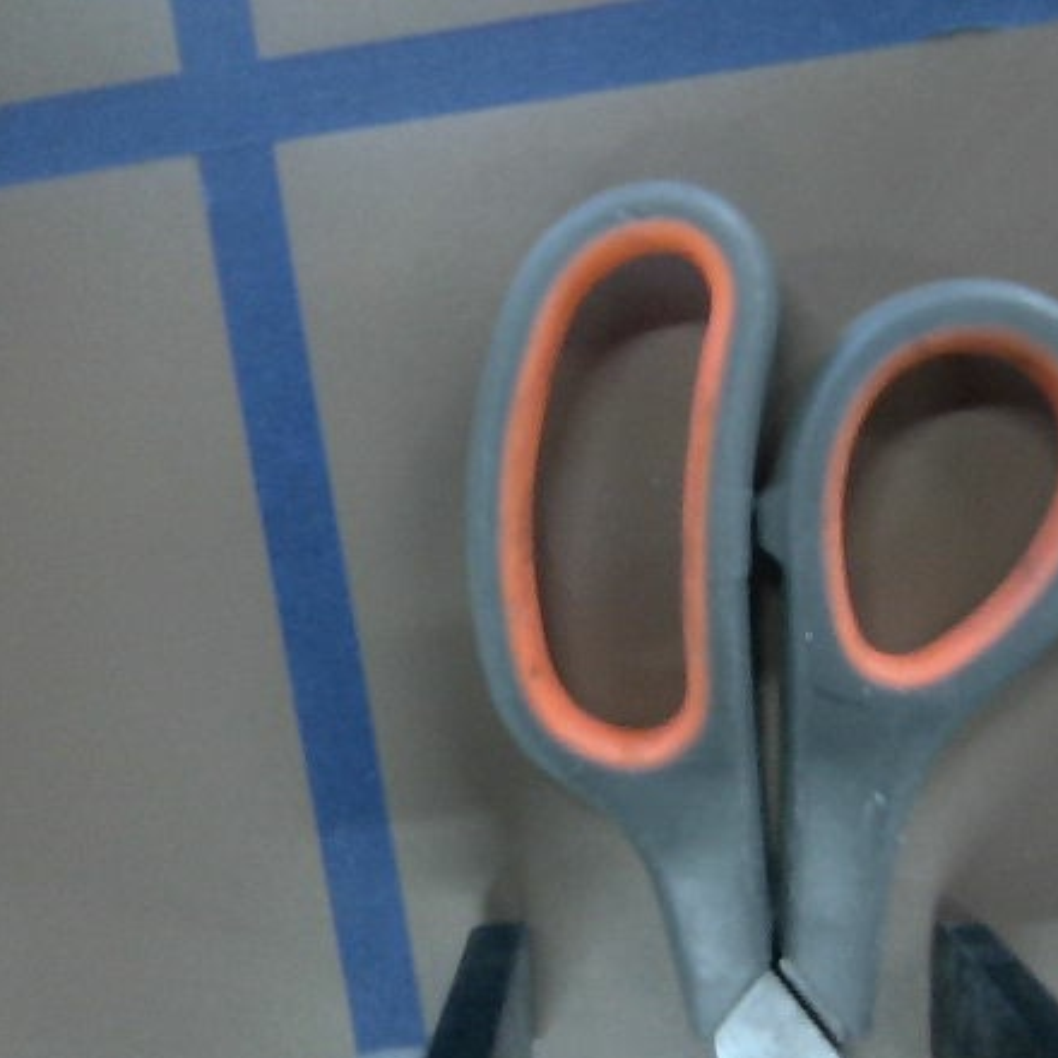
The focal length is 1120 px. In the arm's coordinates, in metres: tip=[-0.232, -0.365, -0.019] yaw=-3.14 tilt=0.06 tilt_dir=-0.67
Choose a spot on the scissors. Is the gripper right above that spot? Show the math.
Scissors: pixel (775, 953)
Where the gripper would land: (732, 980)
Gap right in the picture ≈ 0.005 m
Gap up in the picture ≈ 0.012 m
Picture right, in the arm's axes = (cos(yaw), sin(yaw)) = (cos(-3.14), sin(-3.14)) = (-1.000, -0.002)
Picture up, in the arm's axes = (-sin(yaw), cos(yaw)) = (0.002, -1.000)
Move = gap right * picture right + gap up * picture up = 0.005 * (-1.000, -0.002) + 0.012 * (0.002, -1.000) = (-0.005, -0.012) m
New position = tip + move = (-0.232, -0.365) + (-0.005, -0.012) = (-0.237, -0.377) m
Distance to move = sqrt((-0.005)^2 + (-0.012)^2) = 0.013 m
Lined up (within 0.02 m)? 0.013 < 0.02, so yes
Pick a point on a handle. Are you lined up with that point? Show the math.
Handle: pixel (679, 780)
Where the gripper would land: (732, 980)
Gap right in the picture ≈ -0.006 m
Gap up in the picture ≈ 0.035 m
Picture right, in the arm's axes = (cos(yaw), sin(yaw)) = (cos(-3.14), sin(-3.14)) = (-1.000, -0.002)
Picture up, in the arm's axes = (-sin(yaw), cos(yaw)) = (0.002, -1.000)
Move = gap right * picture right + gap up * picture up = -0.006 * (-1.000, -0.002) + 0.035 * (0.002, -1.000) = (0.006, -0.035) m
New position = tip + move = (-0.232, -0.365) + (0.006, -0.035) = (-0.226, -0.400) m
Distance to move = sqrt(0.006^2 + (-0.035)^2) = 0.036 m
Lined up (within 0.02 m)? 0.036 >= 0.02, so no
